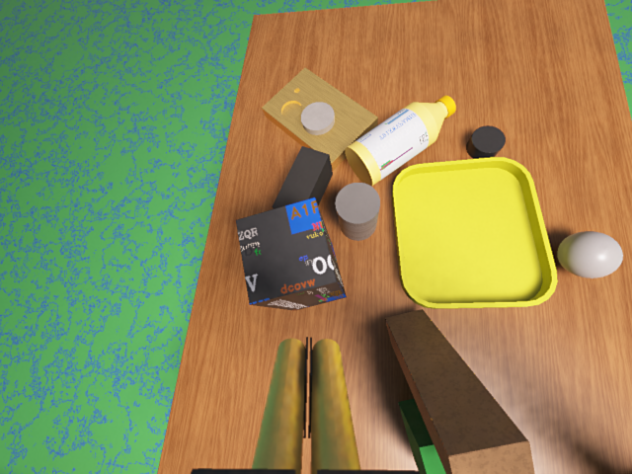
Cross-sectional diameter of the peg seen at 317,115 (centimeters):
5 centimeters
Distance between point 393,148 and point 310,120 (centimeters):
14 centimeters
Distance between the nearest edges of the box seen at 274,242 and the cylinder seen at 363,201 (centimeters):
2 centimeters
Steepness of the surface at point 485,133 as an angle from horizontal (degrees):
0 deg
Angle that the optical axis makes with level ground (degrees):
72 deg
